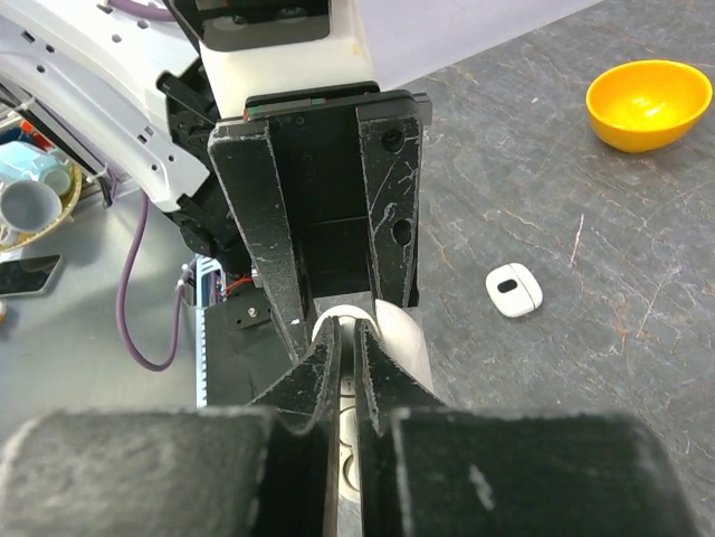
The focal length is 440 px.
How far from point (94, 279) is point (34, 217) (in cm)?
17.0

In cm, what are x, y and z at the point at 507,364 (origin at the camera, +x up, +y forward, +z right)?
(-8.8, 40.4, 14.1)

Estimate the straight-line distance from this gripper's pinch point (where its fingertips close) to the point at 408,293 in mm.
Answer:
29

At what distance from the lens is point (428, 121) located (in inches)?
6.29

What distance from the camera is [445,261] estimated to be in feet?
1.59

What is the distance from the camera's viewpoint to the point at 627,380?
1.202 ft

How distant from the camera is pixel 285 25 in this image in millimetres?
141

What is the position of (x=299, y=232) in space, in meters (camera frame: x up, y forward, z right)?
(0.016, 0.185, -0.023)

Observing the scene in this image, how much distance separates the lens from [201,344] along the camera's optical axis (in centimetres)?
52.1

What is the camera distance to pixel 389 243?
16.0cm

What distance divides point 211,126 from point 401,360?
0.21 metres

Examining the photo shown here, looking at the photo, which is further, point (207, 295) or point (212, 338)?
point (207, 295)

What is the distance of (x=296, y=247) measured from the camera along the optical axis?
16.6cm

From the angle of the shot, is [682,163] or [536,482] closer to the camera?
[536,482]

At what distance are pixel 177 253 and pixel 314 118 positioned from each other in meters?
0.53

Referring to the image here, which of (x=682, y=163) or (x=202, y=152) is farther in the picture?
(x=682, y=163)

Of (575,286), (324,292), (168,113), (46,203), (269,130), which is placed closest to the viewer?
(269,130)

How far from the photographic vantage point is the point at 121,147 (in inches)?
15.54

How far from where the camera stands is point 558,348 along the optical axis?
1.304 ft

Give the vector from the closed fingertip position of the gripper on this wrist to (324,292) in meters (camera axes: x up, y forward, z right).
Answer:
(0.010, 0.062, -0.013)

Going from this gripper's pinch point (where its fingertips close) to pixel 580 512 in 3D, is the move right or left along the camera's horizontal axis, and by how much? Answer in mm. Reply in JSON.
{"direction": "right", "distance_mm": 17}

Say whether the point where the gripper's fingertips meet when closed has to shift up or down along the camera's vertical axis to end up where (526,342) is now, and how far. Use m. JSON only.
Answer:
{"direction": "down", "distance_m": 0.048}

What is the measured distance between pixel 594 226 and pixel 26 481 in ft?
1.66

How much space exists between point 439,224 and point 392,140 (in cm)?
37.5

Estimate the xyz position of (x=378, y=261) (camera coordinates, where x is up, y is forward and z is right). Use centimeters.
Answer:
(0.3, 16.1, 0.8)

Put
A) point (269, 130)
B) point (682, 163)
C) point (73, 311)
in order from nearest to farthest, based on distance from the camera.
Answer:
1. point (269, 130)
2. point (682, 163)
3. point (73, 311)

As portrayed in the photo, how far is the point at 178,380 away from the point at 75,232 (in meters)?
0.40
